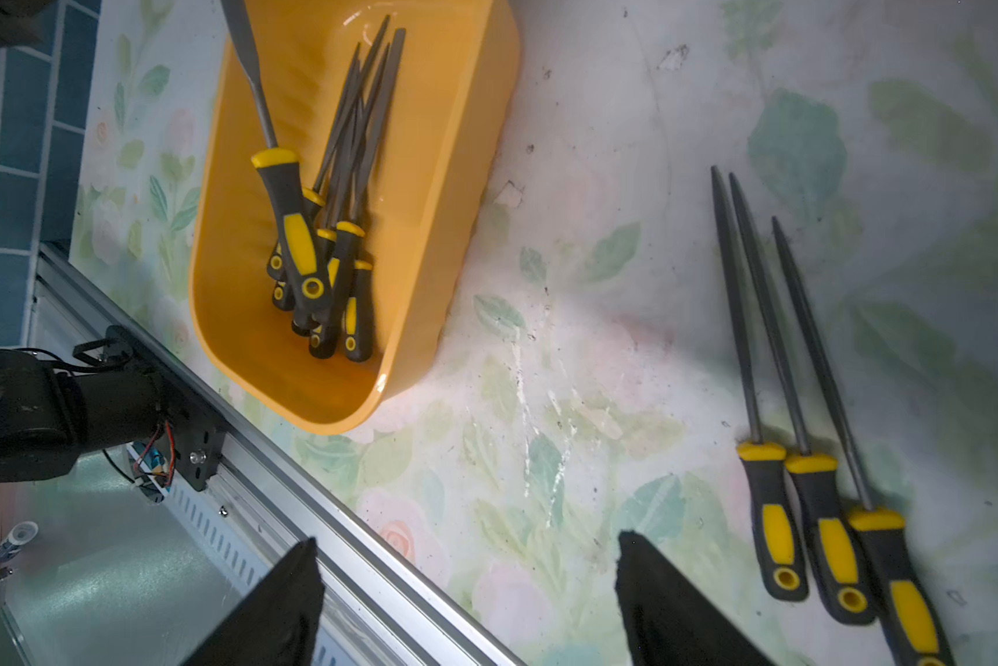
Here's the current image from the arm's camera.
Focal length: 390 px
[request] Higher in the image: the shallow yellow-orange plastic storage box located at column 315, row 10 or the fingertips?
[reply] the shallow yellow-orange plastic storage box located at column 315, row 10
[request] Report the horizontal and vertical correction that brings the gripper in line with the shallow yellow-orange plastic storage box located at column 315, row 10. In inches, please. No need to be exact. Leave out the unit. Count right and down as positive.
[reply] -3, -6
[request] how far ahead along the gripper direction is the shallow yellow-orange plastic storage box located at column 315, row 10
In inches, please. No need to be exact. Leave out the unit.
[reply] 9
